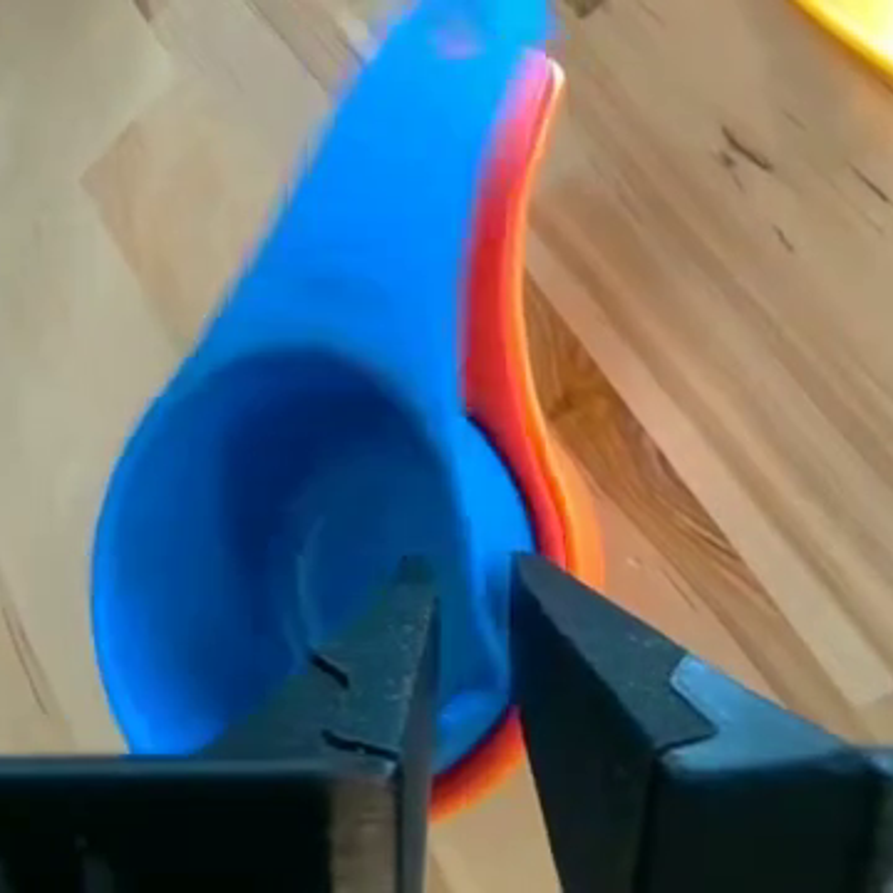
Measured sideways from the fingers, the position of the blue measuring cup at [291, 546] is 3 cm left.
